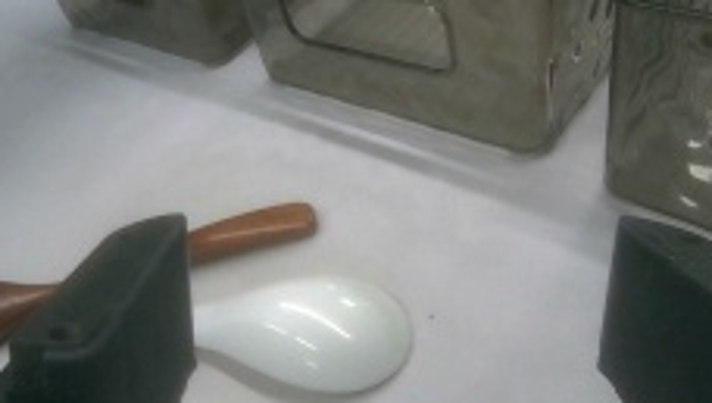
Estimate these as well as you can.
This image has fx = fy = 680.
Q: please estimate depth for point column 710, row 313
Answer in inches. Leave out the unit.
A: 3
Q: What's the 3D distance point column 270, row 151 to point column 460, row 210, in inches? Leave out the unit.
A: 4
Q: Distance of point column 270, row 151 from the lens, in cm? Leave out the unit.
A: 30
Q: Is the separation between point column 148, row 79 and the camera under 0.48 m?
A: Yes.
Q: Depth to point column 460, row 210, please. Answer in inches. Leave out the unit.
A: 10
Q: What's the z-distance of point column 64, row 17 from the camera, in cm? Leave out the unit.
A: 45
